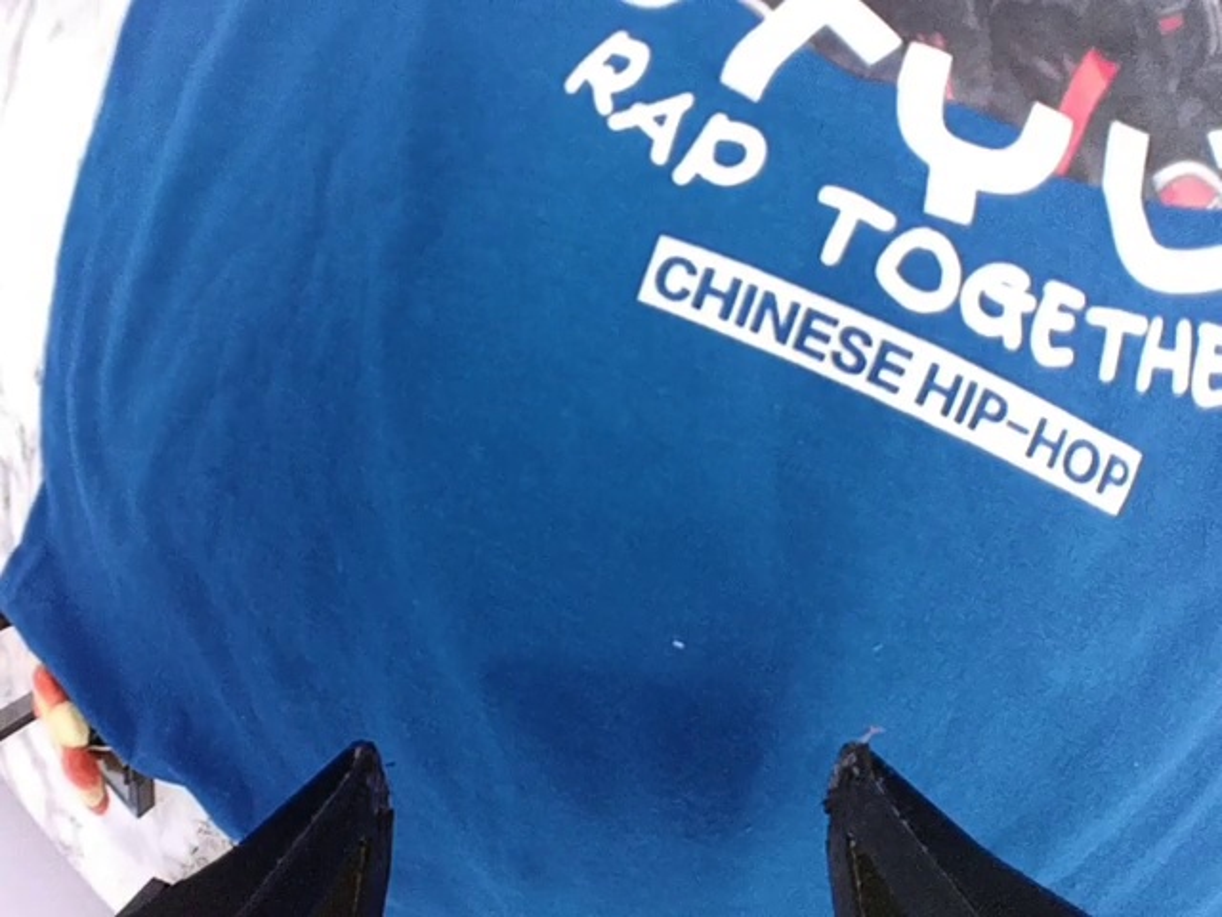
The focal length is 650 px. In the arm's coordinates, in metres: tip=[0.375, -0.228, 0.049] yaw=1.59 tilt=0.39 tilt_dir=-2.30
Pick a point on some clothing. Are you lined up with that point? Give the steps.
Clothing: at (506, 438)
Where the gripper would land: (651, 695)
Offset right in the picture: about -0.029 m
Offset up in the picture: about 0.050 m
Picture right, in the arm's axes = (cos(yaw), sin(yaw)) = (cos(1.59), sin(1.59)) = (-0.019, 1.000)
Picture up, in the arm's axes = (-sin(yaw), cos(yaw)) = (-1.000, -0.019)
Move = offset right * picture right + offset up * picture up = -0.029 * (-0.019, 1.000) + 0.050 * (-1.000, -0.019) = (-0.049, -0.030) m
Goal = tip + move = (0.375, -0.228) + (-0.049, -0.030) = (0.326, -0.258) m
Length of the move = sqrt((-0.049)^2 + (-0.030)^2) = 0.057 m
Lined up (within 0.02 m)? 0.057 >= 0.02, so no
